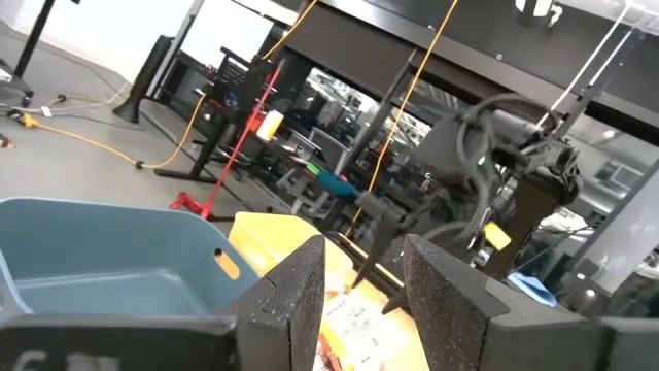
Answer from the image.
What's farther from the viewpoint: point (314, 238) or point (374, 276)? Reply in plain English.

Point (374, 276) is farther.

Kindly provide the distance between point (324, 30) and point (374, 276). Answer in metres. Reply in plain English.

roughly 3.41 m

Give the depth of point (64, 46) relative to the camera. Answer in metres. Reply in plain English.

Around 3.29 m.

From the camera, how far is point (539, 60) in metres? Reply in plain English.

2.81 m.

